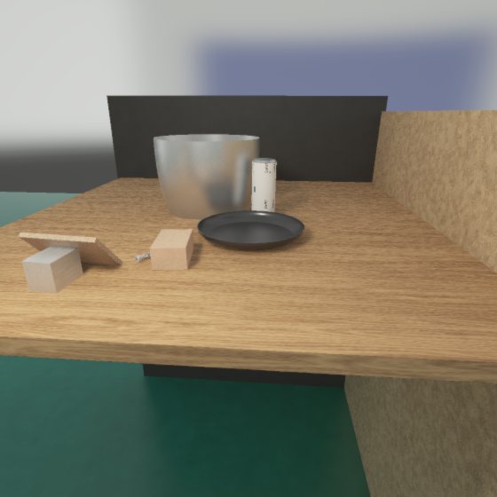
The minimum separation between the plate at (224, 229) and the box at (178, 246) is 19 mm.
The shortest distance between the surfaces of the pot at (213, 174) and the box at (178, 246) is 168 mm.
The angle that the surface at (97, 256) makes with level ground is 47°.
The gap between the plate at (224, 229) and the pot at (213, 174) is 24 mm.
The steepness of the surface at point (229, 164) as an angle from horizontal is 88°.
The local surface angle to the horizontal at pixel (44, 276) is 90°.
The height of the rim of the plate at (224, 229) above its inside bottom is 20 mm.
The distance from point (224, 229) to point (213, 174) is 124 mm.
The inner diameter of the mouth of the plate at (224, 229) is 205 mm.
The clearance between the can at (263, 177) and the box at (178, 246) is 211 mm.
